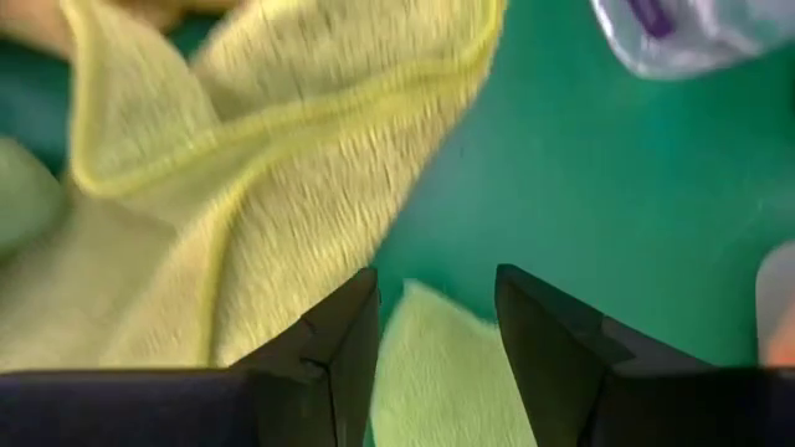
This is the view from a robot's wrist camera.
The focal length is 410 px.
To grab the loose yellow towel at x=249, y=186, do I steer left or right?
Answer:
left
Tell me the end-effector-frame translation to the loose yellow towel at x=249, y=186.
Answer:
2.0 inches left, then 1.0 inches up, then 0.5 inches forward
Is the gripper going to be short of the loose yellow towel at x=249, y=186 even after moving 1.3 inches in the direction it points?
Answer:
no
